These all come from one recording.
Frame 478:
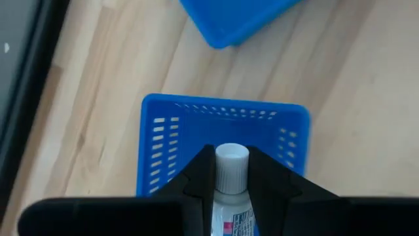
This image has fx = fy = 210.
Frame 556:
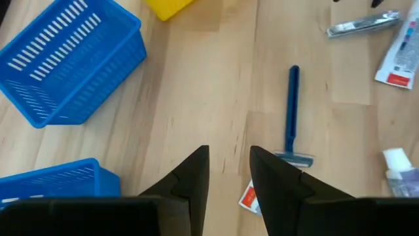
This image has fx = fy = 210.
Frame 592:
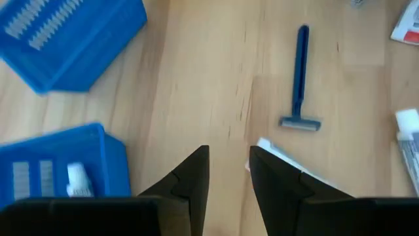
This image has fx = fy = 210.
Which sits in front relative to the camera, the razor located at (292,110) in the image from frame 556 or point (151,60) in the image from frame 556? razor located at (292,110) in the image from frame 556
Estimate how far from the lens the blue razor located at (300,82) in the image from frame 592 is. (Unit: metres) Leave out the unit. 0.222
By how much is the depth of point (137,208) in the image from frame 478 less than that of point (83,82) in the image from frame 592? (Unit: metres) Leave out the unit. 0.208
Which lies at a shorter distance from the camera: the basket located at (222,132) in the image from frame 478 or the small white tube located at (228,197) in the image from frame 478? small white tube
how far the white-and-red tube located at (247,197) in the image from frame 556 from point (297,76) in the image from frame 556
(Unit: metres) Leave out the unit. 0.145
